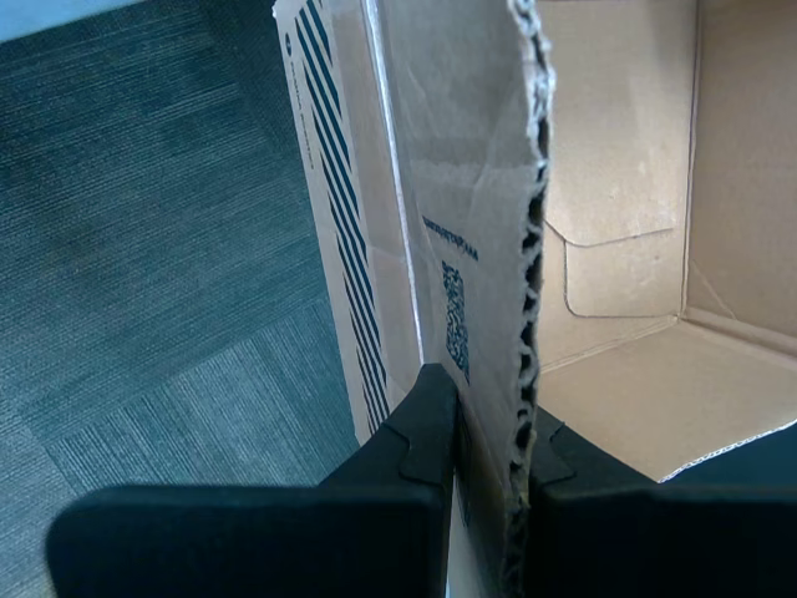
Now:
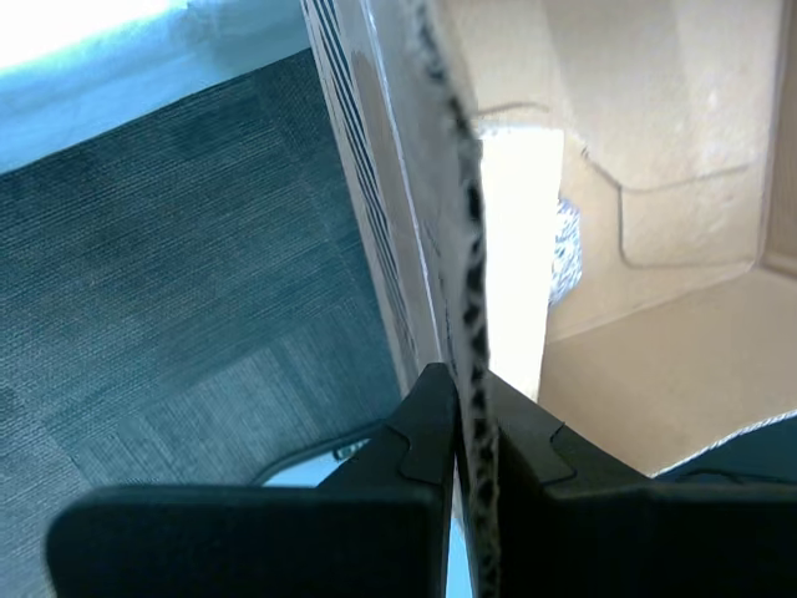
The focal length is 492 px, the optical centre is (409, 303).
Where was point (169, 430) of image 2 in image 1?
[149, 421]
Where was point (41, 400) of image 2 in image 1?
[20, 387]
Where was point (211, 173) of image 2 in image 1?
[196, 168]
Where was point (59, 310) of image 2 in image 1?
[41, 298]
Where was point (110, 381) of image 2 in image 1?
[90, 370]
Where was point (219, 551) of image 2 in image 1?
on the gripper
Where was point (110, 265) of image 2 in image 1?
[94, 255]
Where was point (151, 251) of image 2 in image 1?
[135, 241]
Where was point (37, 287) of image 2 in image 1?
[21, 274]
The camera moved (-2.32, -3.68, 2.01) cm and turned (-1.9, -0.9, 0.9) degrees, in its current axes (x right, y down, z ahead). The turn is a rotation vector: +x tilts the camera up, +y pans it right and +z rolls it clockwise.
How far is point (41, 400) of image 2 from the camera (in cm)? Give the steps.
Match in image 1: (20, 387)
Lens distortion: small
With the camera's turn undone = (20, 387) rotated by (1.9, 0.9, -0.9) degrees = (36, 375)
Parallax in y = 375 - 400 = -25 px
Pixels from centre = 375 - 303 = 72 px
Depth = (focal length * move down - pixels from centre * move ahead) / parallax = (492 * (-3.68) - 72 * 2.01) / (-25) = (-1810.56 - 144.72) / (-25) = -1955.28 / (-25) = 78.2 cm
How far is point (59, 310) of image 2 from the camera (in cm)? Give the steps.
Match in image 1: (41, 298)
Lens distortion: small
With the camera's turn undone = (41, 298) rotated by (1.9, 0.9, -0.9) degrees = (53, 287)
Parallax in y = 287 - 310 = -23 px
Pixels from centre = 287 - 303 = -16 px
Depth = (focal length * move down - pixels from centre * move ahead) / parallax = (492 * (-3.68) - (-16) * 2.01) / (-23) = (-1810.56 - (-32.16)) / (-23) = -1778.4 / (-23) = 77.3 cm
